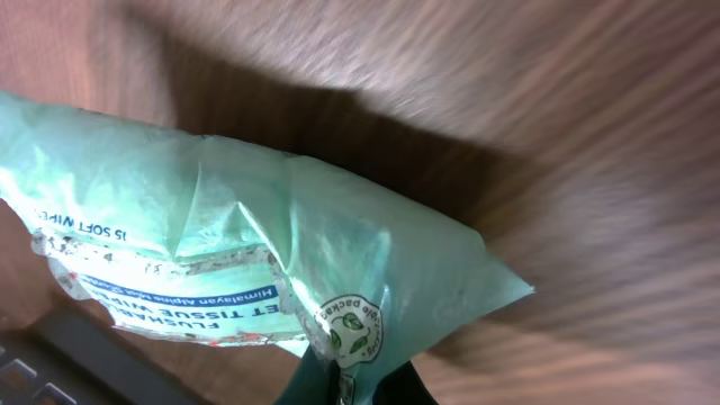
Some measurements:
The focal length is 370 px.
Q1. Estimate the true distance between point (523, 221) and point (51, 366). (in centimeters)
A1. 34.9

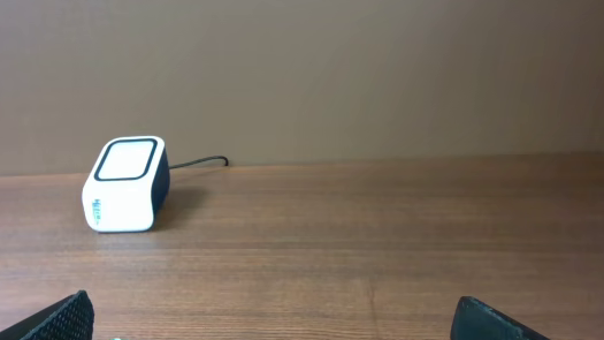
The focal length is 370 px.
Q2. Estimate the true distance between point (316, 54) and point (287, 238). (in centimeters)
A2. 27.9

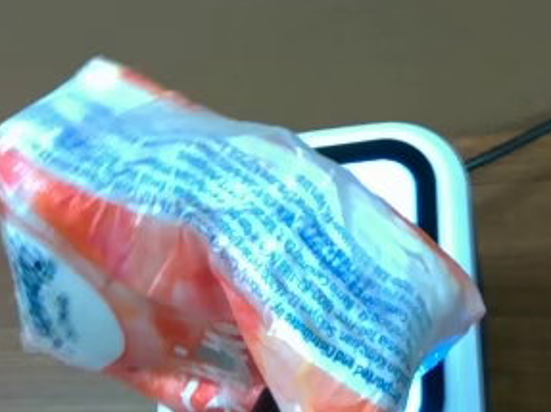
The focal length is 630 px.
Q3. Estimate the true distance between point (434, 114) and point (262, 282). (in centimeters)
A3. 22.4

